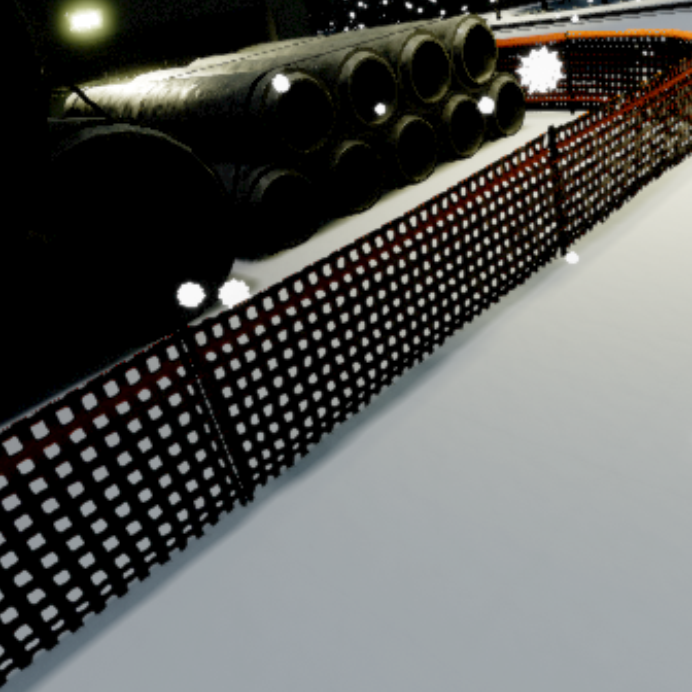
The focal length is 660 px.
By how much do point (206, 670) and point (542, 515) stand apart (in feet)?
5.20

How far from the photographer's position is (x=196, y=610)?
126 inches

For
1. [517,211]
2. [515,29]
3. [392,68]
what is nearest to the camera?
[517,211]

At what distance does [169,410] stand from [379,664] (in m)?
1.46

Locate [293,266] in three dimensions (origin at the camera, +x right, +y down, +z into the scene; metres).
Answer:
(-0.53, -0.87, 7.10)

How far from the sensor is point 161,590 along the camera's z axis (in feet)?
11.0

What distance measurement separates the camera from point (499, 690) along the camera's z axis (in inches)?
96.5

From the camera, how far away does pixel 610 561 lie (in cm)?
277

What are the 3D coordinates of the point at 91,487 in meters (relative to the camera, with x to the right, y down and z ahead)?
(-1.09, 0.60, 3.10)

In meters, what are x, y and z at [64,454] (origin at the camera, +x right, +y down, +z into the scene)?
(-1.16, 0.44, 2.99)

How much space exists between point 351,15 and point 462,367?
3357 cm

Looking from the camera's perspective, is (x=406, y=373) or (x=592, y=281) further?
(x=592, y=281)

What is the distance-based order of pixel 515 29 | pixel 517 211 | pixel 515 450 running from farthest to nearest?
pixel 515 29
pixel 517 211
pixel 515 450

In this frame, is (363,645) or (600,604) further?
(363,645)

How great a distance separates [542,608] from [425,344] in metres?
2.29

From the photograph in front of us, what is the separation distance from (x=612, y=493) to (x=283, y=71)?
229 inches

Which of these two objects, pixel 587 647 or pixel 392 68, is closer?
pixel 587 647

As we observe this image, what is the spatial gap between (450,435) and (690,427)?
1297 millimetres

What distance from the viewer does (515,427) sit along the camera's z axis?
12.0ft

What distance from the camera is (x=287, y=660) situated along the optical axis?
111 inches

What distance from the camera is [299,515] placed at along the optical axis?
3.53 meters

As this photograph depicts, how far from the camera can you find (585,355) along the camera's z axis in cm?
407

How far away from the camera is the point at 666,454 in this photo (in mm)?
3186
